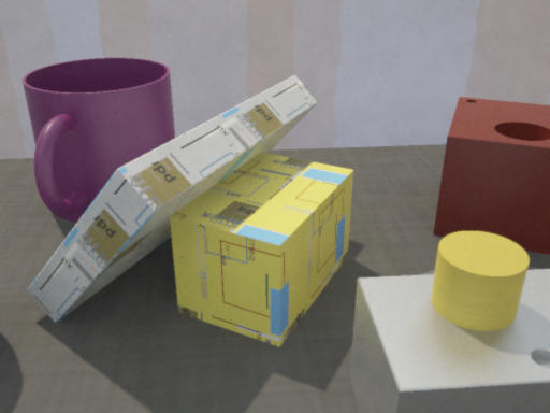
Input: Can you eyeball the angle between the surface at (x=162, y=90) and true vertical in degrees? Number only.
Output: 0
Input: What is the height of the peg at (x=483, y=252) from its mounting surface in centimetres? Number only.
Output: 2.3
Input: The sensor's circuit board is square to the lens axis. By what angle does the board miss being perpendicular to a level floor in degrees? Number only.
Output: 27
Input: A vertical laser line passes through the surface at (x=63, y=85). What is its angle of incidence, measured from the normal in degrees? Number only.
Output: 90
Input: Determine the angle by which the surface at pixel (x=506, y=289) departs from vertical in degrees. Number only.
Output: 0
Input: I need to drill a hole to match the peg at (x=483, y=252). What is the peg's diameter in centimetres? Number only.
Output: 3.1
